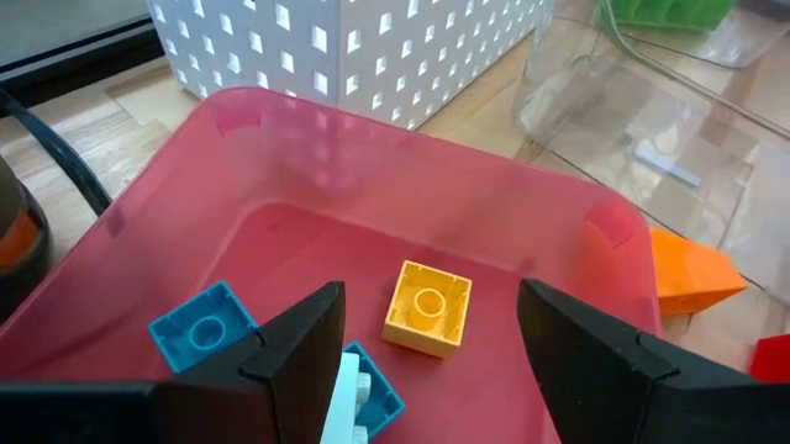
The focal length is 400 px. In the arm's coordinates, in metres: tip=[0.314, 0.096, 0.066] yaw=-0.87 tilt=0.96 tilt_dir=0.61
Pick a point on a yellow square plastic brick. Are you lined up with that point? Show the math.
Yellow square plastic brick: at (427, 306)
Spot straight below the gripper: (396, 374)
Gap right in the picture ~ 0.011 m
Gap up in the picture ~ 0.024 m
Picture right, in the arm's axes = (cos(yaw), sin(yaw)) = (cos(-0.87), sin(-0.87)) = (0.645, -0.764)
Picture up, in the arm's axes = (-sin(yaw), cos(yaw)) = (0.764, 0.645)
Move = gap right * picture right + gap up * picture up = 0.011 * (0.645, -0.764) + 0.024 * (0.764, 0.645) = (0.025, 0.007) m
New position = tip + move = (0.314, 0.096) + (0.025, 0.007) = (0.339, 0.103) m
Length of the move = sqrt(0.025**2 + 0.007**2) = 0.026 m
Lined up (within 0.02 m)? 0.026 >= 0.02, so no
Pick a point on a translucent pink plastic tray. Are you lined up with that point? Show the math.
Translucent pink plastic tray: at (542, 234)
Spot straight below the gripper: (396, 374)
Gap right in the picture ~ 0.067 m
Gap up in the picture ~ 0.060 m
Picture right, in the arm's axes = (cos(yaw), sin(yaw)) = (cos(-0.87), sin(-0.87)) = (0.645, -0.764)
Picture up, in the arm's axes = (-sin(yaw), cos(yaw)) = (0.764, 0.645)
Move = gap right * picture right + gap up * picture up = 0.067 * (0.645, -0.764) + 0.060 * (0.764, 0.645) = (0.089, -0.012) m
New position = tip + move = (0.314, 0.096) + (0.089, -0.012) = (0.403, 0.084) m
Length of the move = sqrt(0.089**2 + (-0.012)**2) = 0.090 m
Lined up (within 0.02 m)? 0.090 >= 0.02, so no
